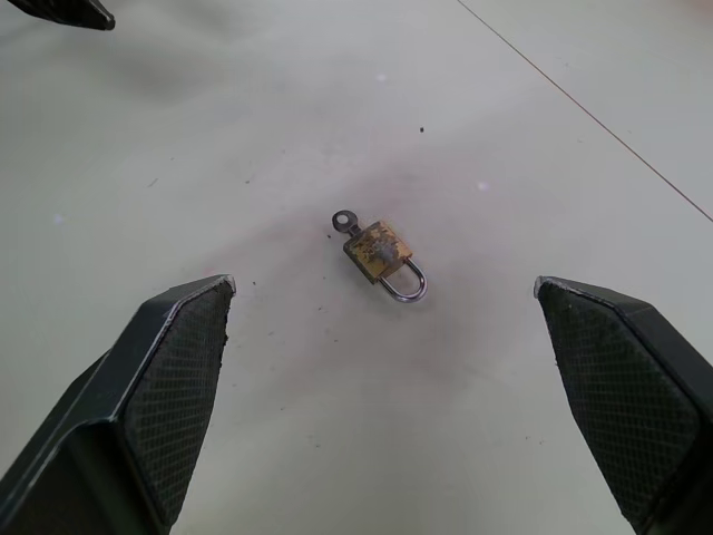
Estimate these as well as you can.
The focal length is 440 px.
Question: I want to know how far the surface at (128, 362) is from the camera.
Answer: Around 63 mm

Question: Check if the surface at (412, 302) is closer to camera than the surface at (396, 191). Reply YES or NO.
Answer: YES

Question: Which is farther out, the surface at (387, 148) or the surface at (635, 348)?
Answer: The surface at (387, 148)

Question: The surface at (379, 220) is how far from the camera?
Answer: Around 216 mm

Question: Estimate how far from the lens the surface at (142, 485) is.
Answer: Around 61 mm

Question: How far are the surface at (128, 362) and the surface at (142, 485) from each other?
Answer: Around 17 mm

